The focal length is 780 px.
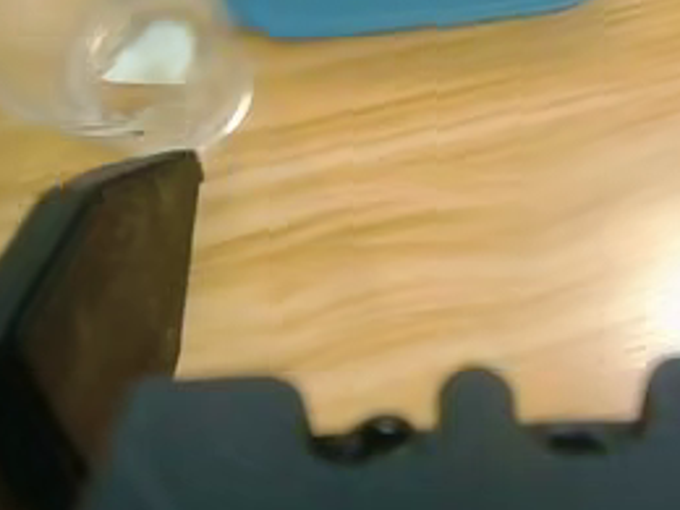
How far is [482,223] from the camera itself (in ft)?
1.002

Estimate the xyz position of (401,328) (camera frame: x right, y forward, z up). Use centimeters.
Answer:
(2.4, 30.6, -2.9)

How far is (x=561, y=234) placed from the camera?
30.4 cm

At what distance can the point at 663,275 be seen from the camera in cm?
30.3

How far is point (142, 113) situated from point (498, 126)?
13.8 cm

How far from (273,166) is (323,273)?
46 millimetres

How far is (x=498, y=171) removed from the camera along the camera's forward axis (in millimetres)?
306

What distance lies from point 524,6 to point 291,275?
14.2 centimetres

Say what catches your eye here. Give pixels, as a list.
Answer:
- glass (100,35)

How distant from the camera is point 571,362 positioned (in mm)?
304

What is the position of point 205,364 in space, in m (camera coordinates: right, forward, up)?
(-0.050, 0.309, -0.041)

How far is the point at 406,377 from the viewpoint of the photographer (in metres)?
0.306

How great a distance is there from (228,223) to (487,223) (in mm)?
101

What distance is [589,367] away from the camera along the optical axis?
0.995 ft

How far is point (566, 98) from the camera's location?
1.001ft
